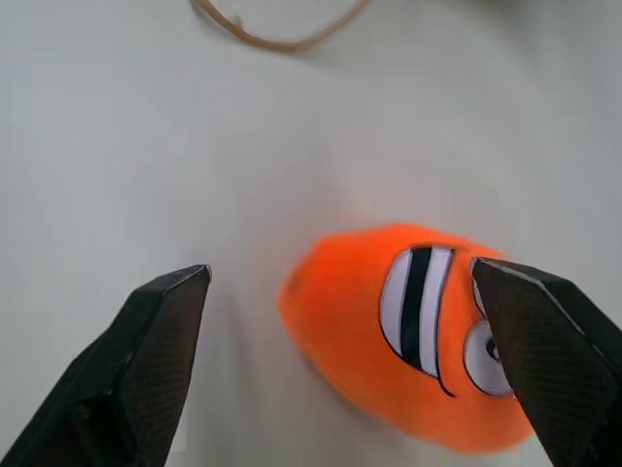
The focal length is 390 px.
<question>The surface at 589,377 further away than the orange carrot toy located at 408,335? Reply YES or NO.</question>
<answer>NO.</answer>
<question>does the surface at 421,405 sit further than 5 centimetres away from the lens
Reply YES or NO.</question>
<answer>YES.</answer>
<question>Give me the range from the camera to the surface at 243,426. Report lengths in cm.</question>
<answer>12.5 centimetres.</answer>
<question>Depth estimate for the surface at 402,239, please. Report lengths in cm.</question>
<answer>11.8 centimetres.</answer>
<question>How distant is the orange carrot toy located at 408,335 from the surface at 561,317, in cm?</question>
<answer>4.4 centimetres.</answer>
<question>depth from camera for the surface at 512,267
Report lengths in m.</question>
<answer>0.090 metres.</answer>
